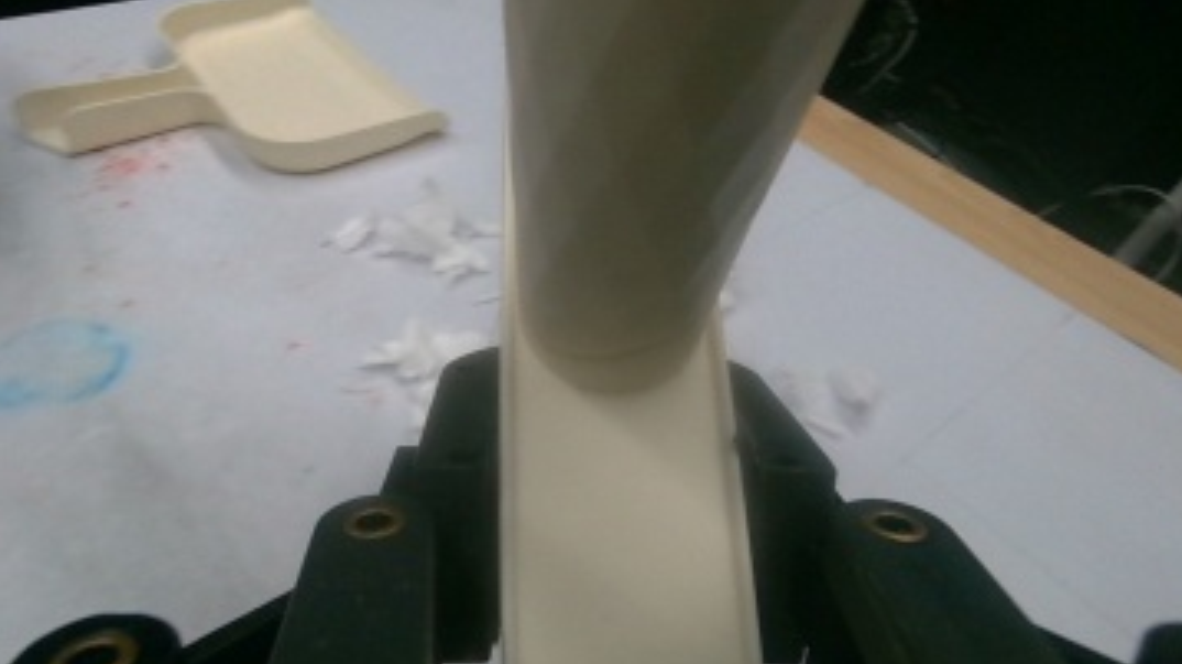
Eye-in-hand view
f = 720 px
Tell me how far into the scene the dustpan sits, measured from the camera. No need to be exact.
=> That's 0.41 m.
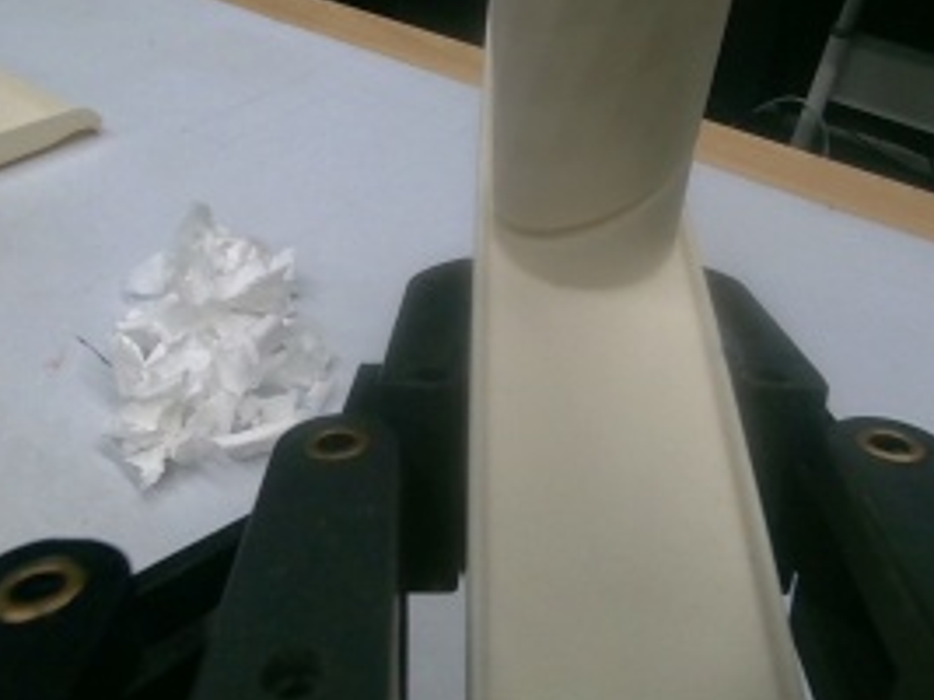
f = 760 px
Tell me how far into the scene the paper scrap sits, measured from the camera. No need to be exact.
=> That's 0.28 m.
